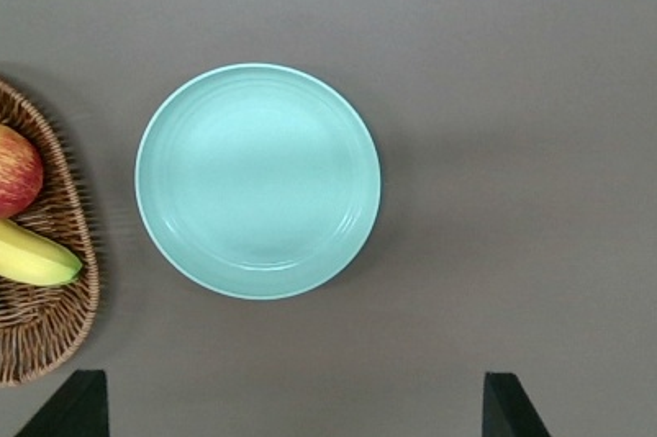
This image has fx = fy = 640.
fingertips → the basket @ column 56, row 305 (cm) ... 44.7
